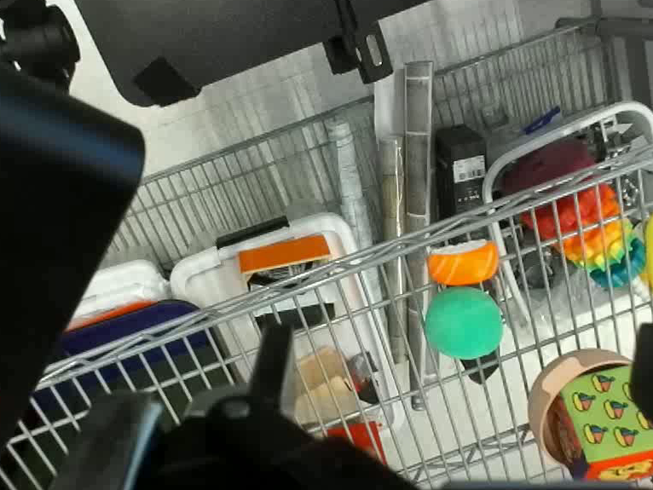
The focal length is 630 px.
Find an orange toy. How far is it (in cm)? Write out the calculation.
Pixel: (463, 262)
Edges: (429, 271), (498, 257)
Span in pixels = √((498 - 429)² + (271 - 257)²) = 70 px
True span ≈ 6.0 cm
Depth = focal length · true span / span in pixels = 630 · 6.0 / 70 = 54.0 cm
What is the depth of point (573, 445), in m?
0.551
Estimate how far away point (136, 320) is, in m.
0.930
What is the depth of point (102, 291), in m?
0.942
